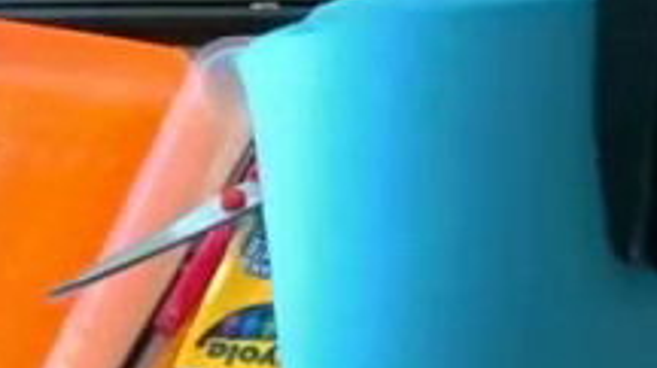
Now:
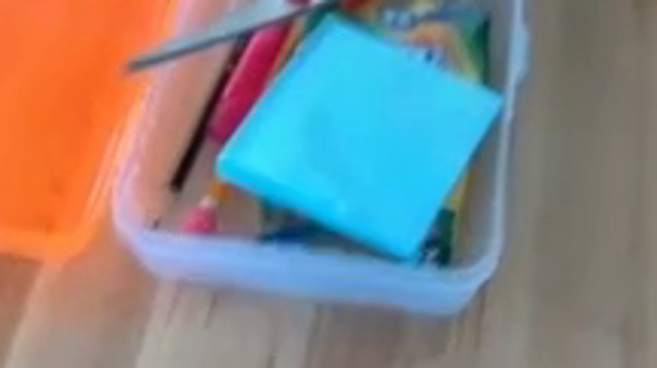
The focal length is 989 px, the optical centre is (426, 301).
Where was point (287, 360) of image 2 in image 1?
out of view
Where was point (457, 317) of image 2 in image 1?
out of view
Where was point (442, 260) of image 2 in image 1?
out of view
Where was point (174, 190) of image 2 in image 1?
out of view
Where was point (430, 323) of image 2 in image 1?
out of view
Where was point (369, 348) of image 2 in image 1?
out of view
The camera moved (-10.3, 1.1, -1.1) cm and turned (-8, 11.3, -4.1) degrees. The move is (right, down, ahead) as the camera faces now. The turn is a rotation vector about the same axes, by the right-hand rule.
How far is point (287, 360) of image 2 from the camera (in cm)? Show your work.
Same point in image 1: out of view, so can't triangulate
Estimated depth ≈ 35.2 cm
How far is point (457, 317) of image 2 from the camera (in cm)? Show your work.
Same point in image 1: out of view, so can't triangulate
Estimated depth ≈ 36.6 cm
